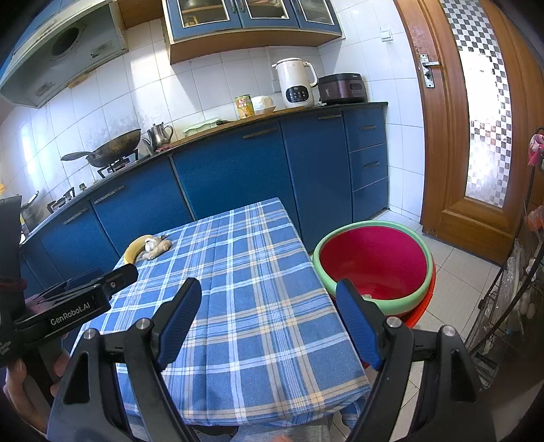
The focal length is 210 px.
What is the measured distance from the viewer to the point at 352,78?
97.8 centimetres

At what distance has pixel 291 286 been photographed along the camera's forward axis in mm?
325

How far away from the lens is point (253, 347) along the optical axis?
24.1 centimetres

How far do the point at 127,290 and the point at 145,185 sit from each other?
43.4 cm

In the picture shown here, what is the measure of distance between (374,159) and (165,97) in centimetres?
133.6

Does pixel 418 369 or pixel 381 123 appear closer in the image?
pixel 418 369

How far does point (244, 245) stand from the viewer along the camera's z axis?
45.7 centimetres

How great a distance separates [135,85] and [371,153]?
1494mm

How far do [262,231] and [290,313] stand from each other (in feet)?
0.802

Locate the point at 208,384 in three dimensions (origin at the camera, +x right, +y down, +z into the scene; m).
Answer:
(-0.079, 0.202, 0.198)

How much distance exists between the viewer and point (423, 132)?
881mm

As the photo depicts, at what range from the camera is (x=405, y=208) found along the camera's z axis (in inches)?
49.27

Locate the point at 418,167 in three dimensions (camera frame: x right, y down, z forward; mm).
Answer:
(915, -359, 1026)

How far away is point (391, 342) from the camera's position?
0.064 metres

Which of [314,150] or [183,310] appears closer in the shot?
[183,310]

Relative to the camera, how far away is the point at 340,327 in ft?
0.783

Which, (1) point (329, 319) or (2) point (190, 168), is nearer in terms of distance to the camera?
(1) point (329, 319)
